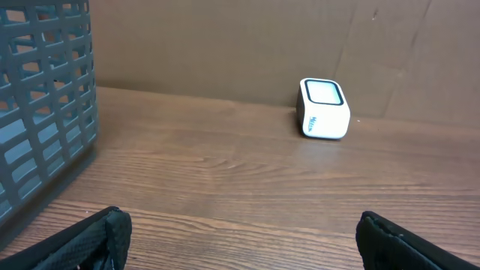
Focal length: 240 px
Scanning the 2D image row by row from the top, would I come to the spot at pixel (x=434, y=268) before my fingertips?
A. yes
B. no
B
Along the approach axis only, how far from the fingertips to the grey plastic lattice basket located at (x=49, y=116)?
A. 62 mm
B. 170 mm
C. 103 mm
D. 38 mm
B
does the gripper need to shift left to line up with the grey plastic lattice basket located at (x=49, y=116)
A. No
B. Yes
B
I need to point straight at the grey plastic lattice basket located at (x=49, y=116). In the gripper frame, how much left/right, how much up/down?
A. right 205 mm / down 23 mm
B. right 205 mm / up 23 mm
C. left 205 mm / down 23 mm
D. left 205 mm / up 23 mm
C
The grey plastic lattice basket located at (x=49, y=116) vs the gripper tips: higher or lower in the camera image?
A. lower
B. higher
B
